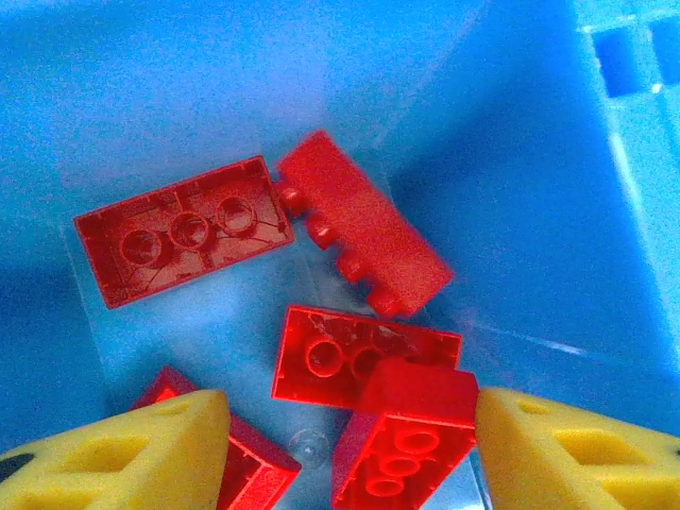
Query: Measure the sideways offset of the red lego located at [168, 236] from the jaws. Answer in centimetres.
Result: 6.1 centimetres left
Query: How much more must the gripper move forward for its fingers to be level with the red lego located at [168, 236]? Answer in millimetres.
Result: 59 millimetres
